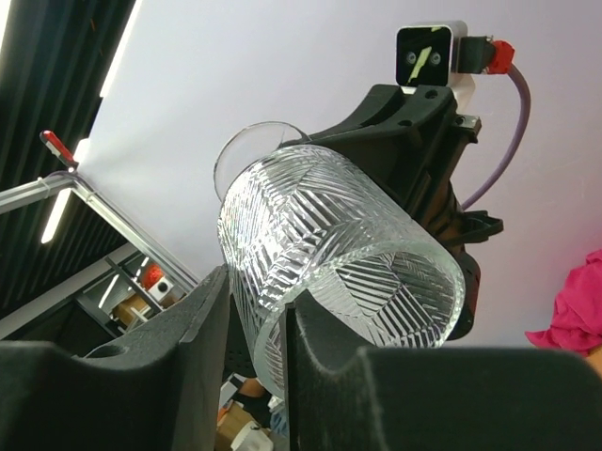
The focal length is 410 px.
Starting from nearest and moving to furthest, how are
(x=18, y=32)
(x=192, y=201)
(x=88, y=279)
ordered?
1. (x=192, y=201)
2. (x=18, y=32)
3. (x=88, y=279)

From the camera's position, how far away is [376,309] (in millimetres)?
153

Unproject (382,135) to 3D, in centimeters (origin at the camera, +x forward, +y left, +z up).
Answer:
(22.8, -4.5, 5.0)

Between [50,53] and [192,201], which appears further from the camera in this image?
[50,53]

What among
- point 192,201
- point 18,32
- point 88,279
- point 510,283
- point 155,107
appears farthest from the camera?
point 88,279

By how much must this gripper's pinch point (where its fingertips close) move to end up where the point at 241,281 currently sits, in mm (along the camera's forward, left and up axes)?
(-22, 1, 1)

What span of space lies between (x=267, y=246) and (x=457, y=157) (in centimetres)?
18.9

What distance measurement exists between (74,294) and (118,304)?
0.47m

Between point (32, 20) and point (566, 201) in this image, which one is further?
point (32, 20)

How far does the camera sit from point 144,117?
82.5 centimetres

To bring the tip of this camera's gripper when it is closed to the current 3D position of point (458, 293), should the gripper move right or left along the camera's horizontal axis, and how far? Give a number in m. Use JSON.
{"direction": "right", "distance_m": 0.069}

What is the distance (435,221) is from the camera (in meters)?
0.28

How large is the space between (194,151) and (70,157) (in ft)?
1.17

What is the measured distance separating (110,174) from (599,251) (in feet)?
3.08

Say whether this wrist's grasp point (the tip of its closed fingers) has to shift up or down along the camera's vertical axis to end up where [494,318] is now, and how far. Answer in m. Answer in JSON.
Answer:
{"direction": "down", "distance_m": 0.150}

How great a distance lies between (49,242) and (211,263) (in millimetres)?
3335

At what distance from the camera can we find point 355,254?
0.11 m

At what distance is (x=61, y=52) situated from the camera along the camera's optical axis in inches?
83.32

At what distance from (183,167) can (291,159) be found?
28.90 inches

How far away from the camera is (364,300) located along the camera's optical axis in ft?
0.50

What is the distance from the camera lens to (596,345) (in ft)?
1.94

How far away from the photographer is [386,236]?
11.5cm

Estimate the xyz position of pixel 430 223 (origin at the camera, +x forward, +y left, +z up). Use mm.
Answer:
(269, -83, 2)

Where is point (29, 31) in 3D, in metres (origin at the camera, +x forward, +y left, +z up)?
(1.876, 1.340, 0.961)

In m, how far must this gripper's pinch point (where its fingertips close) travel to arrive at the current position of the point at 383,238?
0.06

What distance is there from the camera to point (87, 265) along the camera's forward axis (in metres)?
4.42

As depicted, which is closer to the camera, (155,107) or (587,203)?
(587,203)
